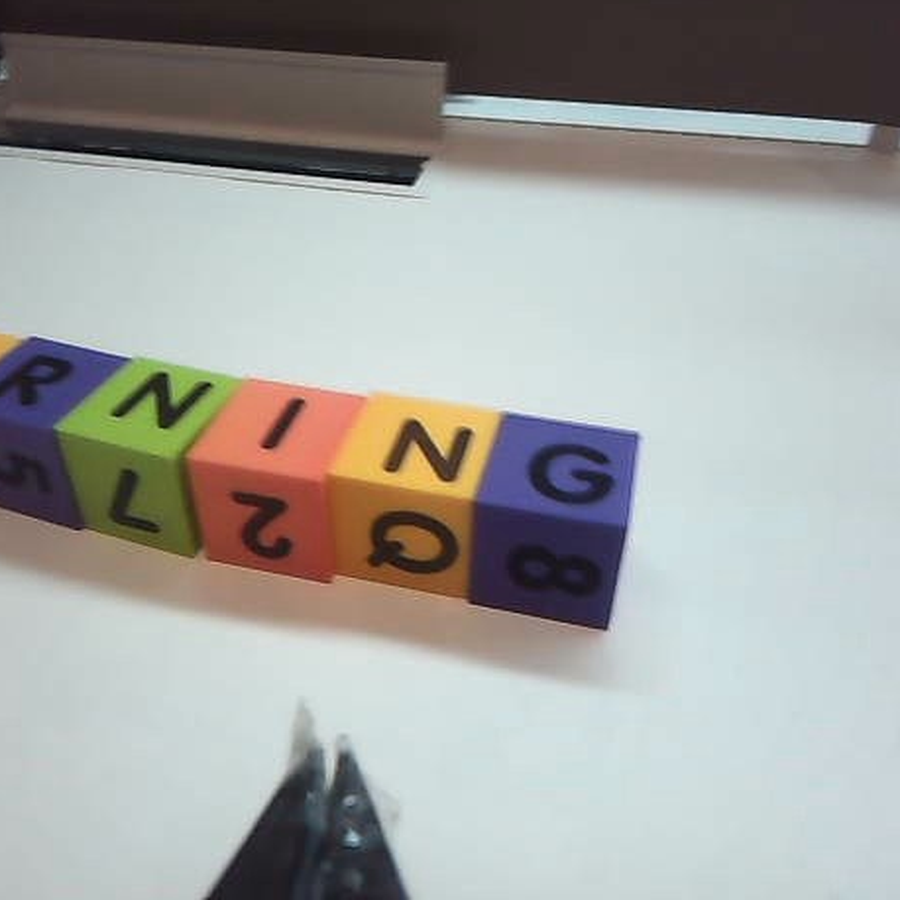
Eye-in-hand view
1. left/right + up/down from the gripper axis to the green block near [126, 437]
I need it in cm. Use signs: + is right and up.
[-9.6, -8.8]
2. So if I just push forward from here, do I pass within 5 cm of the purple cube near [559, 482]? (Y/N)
N
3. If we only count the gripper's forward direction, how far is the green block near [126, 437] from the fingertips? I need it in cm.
20.5
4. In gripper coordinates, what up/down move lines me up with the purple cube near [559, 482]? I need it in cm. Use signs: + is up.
-9.1
